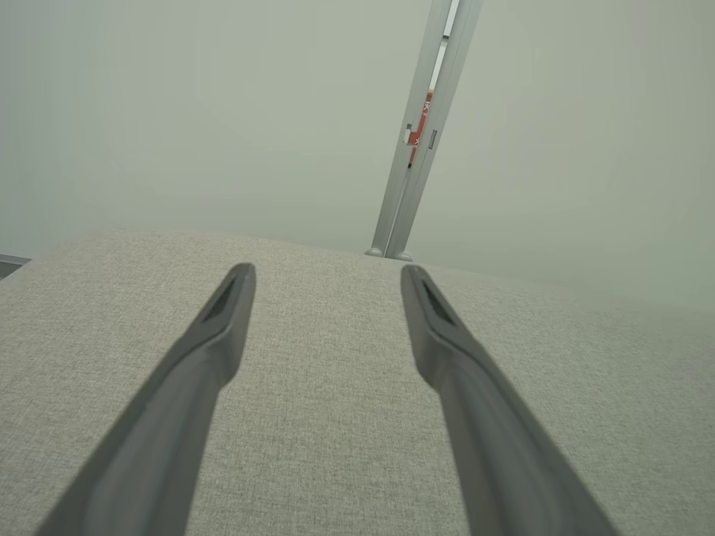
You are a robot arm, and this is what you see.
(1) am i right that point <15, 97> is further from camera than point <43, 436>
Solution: Yes
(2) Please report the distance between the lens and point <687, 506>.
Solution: 0.250 meters
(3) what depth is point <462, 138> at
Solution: 0.708 meters
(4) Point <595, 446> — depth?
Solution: 0.275 meters
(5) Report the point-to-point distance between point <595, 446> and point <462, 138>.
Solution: 0.573 meters
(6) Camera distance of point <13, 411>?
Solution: 0.196 meters
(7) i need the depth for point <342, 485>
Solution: 0.210 meters
